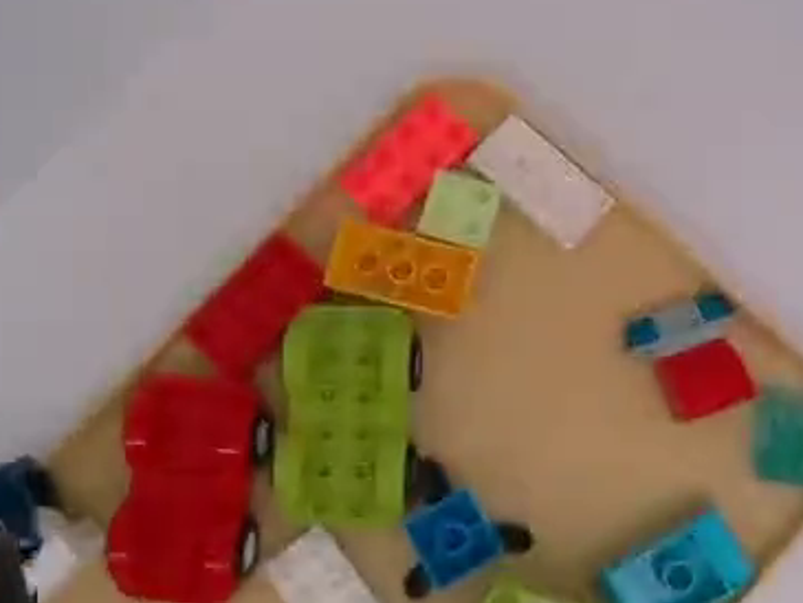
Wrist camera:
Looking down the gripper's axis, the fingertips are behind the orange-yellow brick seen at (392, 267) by 28 cm.
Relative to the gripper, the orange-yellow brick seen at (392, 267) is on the left.
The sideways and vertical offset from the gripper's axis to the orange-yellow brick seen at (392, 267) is 2 cm to the left and 10 cm down.
